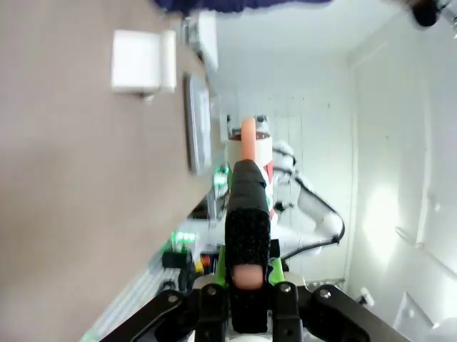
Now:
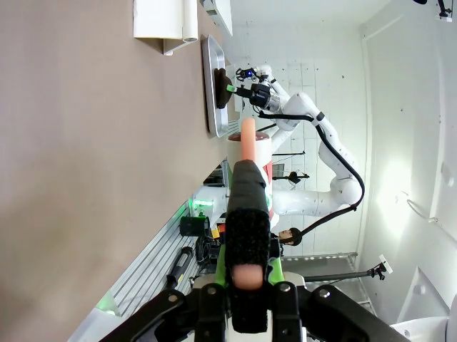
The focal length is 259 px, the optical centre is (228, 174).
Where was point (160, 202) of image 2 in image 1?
[139, 244]
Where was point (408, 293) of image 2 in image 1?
[396, 317]
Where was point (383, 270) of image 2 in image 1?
[365, 303]
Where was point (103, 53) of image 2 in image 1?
[81, 105]
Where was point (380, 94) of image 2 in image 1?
[366, 122]
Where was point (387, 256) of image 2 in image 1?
[373, 283]
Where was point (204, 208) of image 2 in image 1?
[186, 242]
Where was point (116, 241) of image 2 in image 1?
[95, 284]
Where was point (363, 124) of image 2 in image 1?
[349, 152]
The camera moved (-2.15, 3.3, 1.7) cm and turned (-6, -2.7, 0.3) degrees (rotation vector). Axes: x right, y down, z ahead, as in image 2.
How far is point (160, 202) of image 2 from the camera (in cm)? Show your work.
Same point in image 1: (139, 244)
Lens distortion: too large to triangulate
Estimated depth: about 46.8 cm
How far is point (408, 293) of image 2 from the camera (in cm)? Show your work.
Same point in image 1: (396, 317)
Lens distortion: too large to triangulate
Estimated depth: about 219.3 cm
